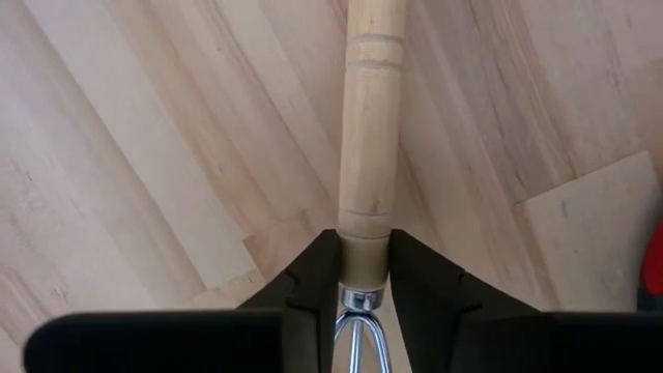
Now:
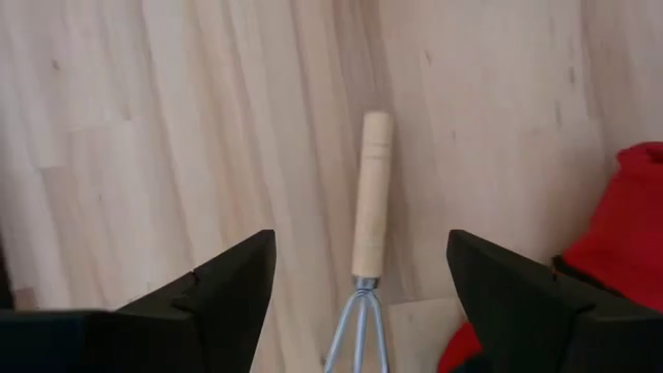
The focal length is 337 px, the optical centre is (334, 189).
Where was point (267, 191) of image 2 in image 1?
[252, 64]
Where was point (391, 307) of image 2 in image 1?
[527, 201]
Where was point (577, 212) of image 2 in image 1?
out of view
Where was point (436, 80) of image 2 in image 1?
out of view
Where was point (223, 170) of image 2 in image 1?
[161, 53]
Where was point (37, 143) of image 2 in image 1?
out of view
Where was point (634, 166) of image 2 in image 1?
out of view
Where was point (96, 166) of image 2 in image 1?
out of view
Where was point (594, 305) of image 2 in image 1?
on the gripper
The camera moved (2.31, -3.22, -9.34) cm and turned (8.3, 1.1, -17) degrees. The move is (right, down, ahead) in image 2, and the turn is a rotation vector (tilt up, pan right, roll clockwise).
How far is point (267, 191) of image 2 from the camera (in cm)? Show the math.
Same point in image 1: (252, 64)
Lens distortion: small
Corrected for the turn = (252, 64) rotated by (-8.3, -1.1, 17) degrees = (281, 98)
Shift in y = 98 - 191 = -93 px
Pixels from centre = 98 - 189 = -91 px
Depth = (focal length * move down - pixels from centre * move ahead) / shift = (337 * (-3.22) - (-91) * (-9.34)) / (-93) = (-1085.14 - 849.94) / (-93) = -1935.08 / (-93) = 20.8 cm
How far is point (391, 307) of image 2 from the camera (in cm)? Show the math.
Same point in image 1: (527, 201)
Lens distortion: small
Corrected for the turn = (527, 201) rotated by (-8.3, -1.1, 17) degrees = (504, 306)
Shift in x = 504 - 391 = 113 px
Pixels from centre = 504 - 334 = 170 px
Depth = (focal length * move right - pixels from centre * move ahead) / shift = (337 * 2.31 - 170 * (-9.34)) / 113 = (778.47 - (-1587.8)) / 113 = 2366.27 / 113 = 20.9 cm
